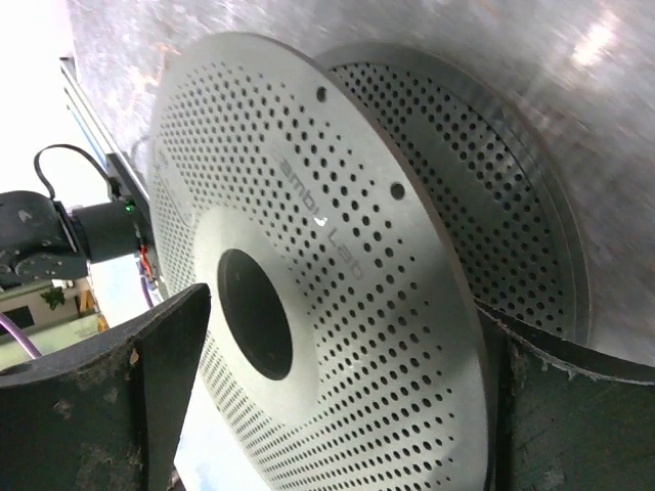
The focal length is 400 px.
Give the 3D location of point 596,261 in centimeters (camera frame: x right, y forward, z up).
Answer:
(8.1, 11.8, -0.5)

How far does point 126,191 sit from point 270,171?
1.333 feet

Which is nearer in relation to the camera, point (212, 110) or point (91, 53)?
point (212, 110)

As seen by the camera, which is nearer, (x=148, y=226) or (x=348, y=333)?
(x=348, y=333)

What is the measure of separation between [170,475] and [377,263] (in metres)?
0.086

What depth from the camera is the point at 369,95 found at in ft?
0.527

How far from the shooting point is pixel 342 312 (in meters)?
0.107

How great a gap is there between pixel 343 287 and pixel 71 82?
24.94 inches

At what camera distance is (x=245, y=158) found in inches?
4.87

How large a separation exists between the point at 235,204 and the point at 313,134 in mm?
50

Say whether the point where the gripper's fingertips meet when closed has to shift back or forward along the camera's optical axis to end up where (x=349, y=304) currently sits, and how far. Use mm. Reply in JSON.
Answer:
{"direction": "back", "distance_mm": 45}

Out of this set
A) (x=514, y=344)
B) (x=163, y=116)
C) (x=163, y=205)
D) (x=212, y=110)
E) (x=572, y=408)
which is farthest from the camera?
(x=163, y=205)

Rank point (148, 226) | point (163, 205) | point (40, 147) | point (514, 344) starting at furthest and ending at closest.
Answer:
point (40, 147), point (148, 226), point (163, 205), point (514, 344)

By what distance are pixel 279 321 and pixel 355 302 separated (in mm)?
54

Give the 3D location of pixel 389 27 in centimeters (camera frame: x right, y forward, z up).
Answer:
(2.4, 15.0, 8.3)

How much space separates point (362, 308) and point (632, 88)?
0.292ft

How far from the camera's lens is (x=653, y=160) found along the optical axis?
0.102 m

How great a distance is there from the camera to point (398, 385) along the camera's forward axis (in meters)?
0.098

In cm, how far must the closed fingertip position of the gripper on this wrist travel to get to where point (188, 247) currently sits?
7.3

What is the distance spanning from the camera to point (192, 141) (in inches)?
5.92

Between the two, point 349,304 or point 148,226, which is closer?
point 349,304

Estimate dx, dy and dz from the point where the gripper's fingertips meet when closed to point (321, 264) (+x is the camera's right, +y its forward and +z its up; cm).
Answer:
(0.1, -4.1, 1.3)

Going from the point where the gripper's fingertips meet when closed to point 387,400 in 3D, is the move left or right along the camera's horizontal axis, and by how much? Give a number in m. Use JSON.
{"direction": "right", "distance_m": 0.018}

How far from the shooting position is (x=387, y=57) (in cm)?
15.0

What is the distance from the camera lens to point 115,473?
0.083 metres

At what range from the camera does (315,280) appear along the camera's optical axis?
11.3 centimetres

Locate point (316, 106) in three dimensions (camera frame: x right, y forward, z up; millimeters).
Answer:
(-2, 93, 32)
